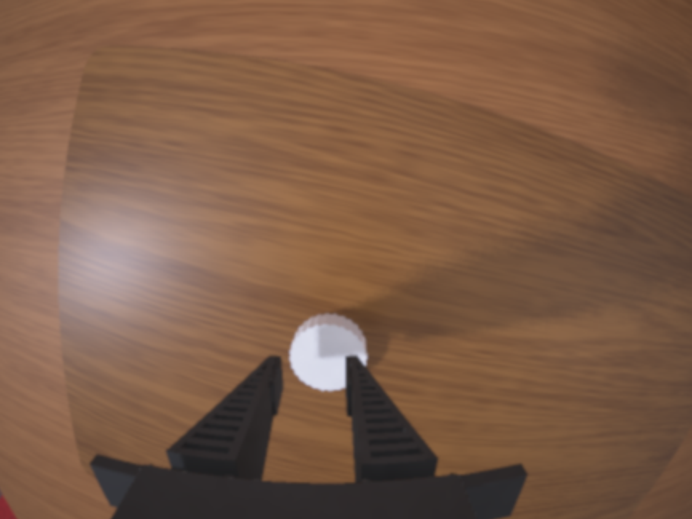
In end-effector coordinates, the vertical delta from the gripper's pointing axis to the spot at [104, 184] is 9 cm up.
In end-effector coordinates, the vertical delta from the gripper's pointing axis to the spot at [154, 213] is 7 cm up.
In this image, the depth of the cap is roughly 18 cm.
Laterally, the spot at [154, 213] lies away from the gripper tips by 9 cm left.
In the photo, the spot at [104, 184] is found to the left of the gripper.
